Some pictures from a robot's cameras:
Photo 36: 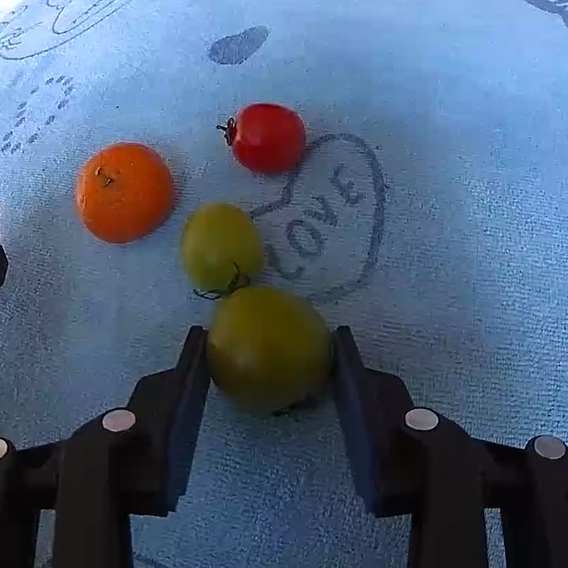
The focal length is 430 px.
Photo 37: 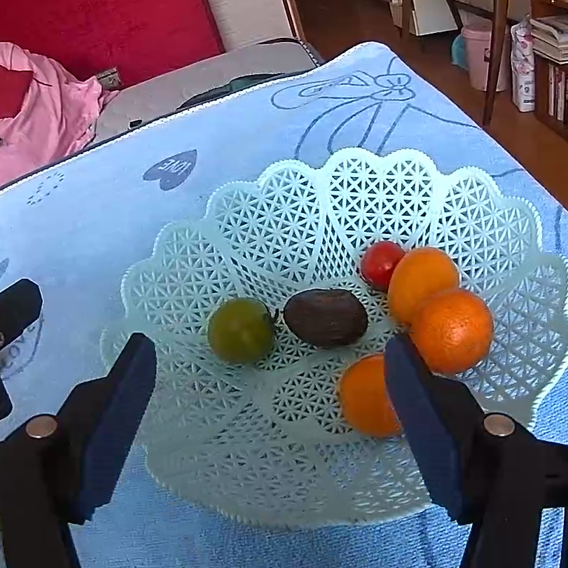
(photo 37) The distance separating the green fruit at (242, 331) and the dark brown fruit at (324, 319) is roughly 1.6 in.
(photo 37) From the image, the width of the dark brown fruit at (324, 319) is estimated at 1.7 in.
